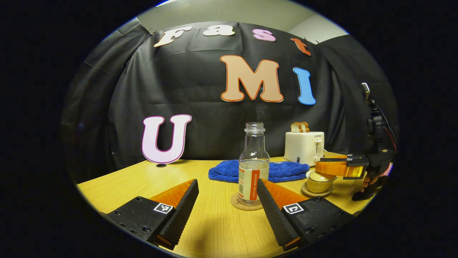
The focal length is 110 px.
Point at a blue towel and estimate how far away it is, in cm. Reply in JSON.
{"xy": [285, 171], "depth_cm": 30.2}
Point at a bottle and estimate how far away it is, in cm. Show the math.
Location: (255, 158)
Edge pixels: (238, 163), (269, 164)
Span in pixels = sqrt((269 - 238)^2 + (164 - 163)^2) = 31 px
True span: about 5.2 cm
Depth = focal length * true span / span in pixels = 110 * 5.2 / 31 = 18.5 cm
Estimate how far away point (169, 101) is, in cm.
55.0
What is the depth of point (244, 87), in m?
0.552
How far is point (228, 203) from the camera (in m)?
0.208
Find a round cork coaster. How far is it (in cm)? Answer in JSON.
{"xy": [234, 200], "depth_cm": 21.2}
